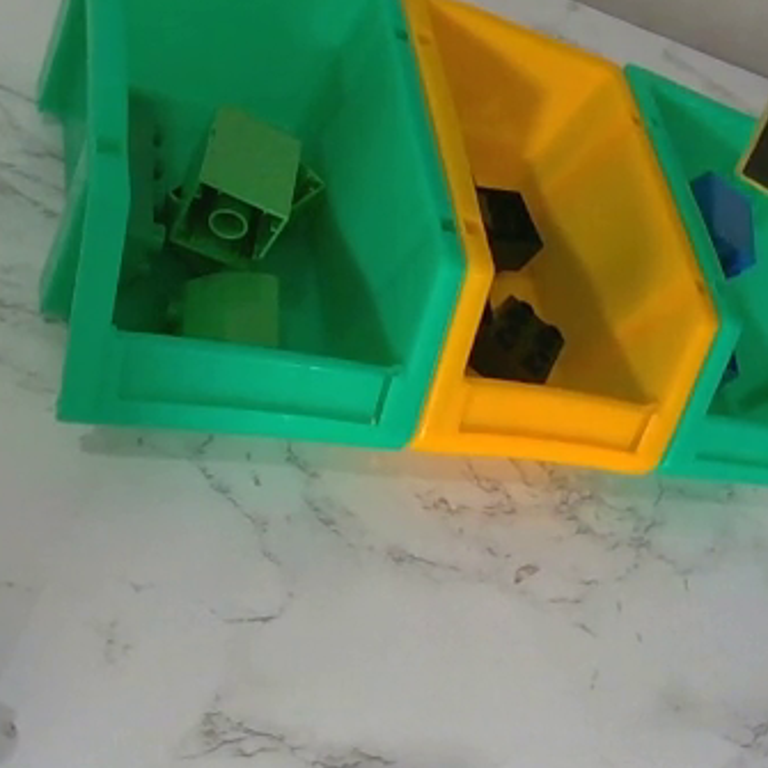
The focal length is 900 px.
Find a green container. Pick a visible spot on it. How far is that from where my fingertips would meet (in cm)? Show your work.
Where the fingertips would meet: at (333, 764), depth ≈ 9.5 cm
Green container: at (285, 30), depth ≈ 34.5 cm
Ahead = object depth − fingertip depth = 34.5 − 9.5 = 25.0 cm
Right of the fingertips ≈ -1.6 cm
Down from the fingertips ≈ -20.5 cm
Total distance = √(ahead² + right² + down²) = √(25.0² + (-1.6)² + (-20.5)²) = 32.4 cm
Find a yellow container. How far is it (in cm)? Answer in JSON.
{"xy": [535, 115], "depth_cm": 40.8}
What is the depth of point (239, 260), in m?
0.313
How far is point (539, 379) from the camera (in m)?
0.378
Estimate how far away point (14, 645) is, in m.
0.254
